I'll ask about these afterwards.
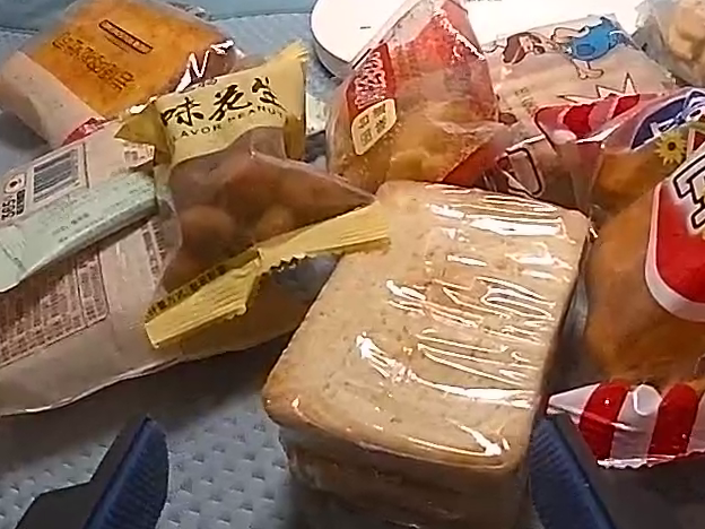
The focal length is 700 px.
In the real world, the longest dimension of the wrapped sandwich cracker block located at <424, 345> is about 7.9 centimeters.
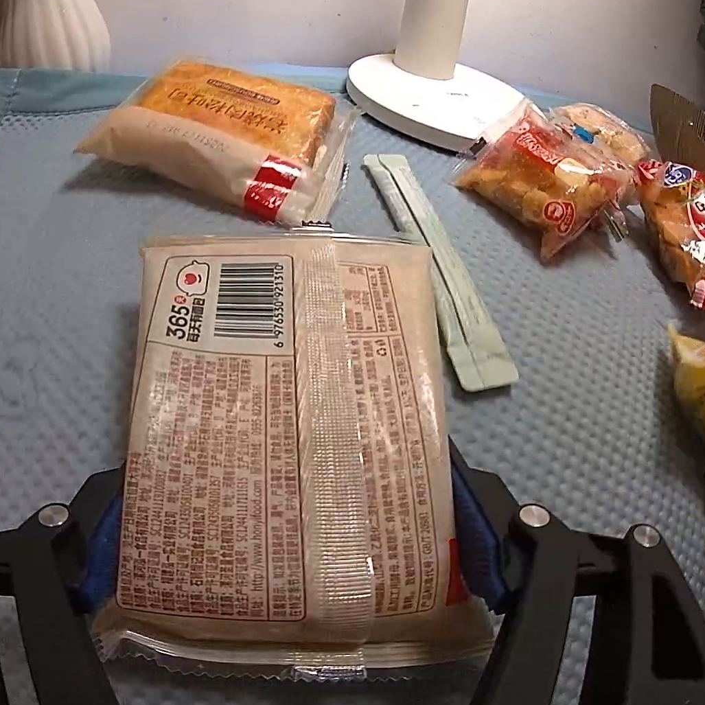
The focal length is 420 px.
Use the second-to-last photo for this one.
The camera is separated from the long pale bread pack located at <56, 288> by 18.8 centimeters.
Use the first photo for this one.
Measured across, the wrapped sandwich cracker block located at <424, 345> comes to 5.2 centimeters.
